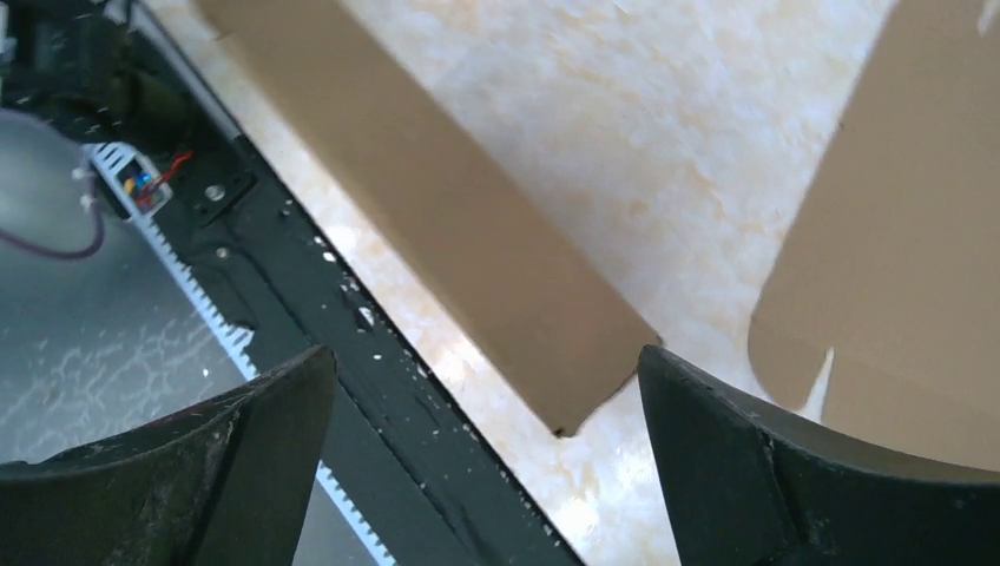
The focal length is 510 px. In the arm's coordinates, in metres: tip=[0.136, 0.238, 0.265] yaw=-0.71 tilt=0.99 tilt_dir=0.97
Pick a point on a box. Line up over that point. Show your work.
Box: pixel (543, 315)
Going straight down, the gripper lands at: (510, 353)
Error right in the picture ~ 0.012 m
Error up in the picture ~ 0.015 m
Picture right, in the arm's axes = (cos(yaw), sin(yaw)) = (cos(-0.71), sin(-0.71)) = (0.758, -0.652)
Picture up, in the arm's axes = (-sin(yaw), cos(yaw)) = (0.652, 0.758)
Move = error right * picture right + error up * picture up = 0.012 * (0.758, -0.652) + 0.015 * (0.652, 0.758) = (0.019, 0.004) m
Target = tip + move = (0.136, 0.238) + (0.019, 0.004) = (0.155, 0.242) m
Length of the move = sqrt(0.019**2 + 0.004**2) = 0.019 m
Lined up to begin with (within 0.02 m)? 0.019 < 0.02, so yes
